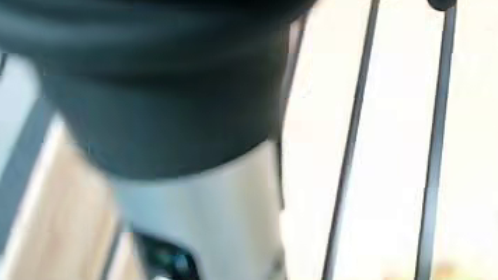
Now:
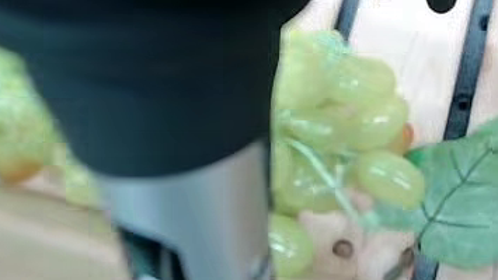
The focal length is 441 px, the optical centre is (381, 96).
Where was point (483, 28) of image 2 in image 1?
out of view
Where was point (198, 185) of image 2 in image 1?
on the gripper
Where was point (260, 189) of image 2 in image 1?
on the gripper
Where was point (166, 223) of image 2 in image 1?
on the gripper
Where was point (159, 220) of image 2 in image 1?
on the gripper
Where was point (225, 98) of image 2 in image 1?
on the gripper
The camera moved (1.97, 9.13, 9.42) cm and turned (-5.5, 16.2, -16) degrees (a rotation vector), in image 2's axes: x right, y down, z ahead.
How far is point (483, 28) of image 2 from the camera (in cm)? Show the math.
In image 1: out of view, so can't triangulate
Depth by eye: about 22.9 cm
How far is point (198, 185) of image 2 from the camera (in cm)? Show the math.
In image 1: it moves with the camera, so can't triangulate
Depth by eye: about 6.2 cm
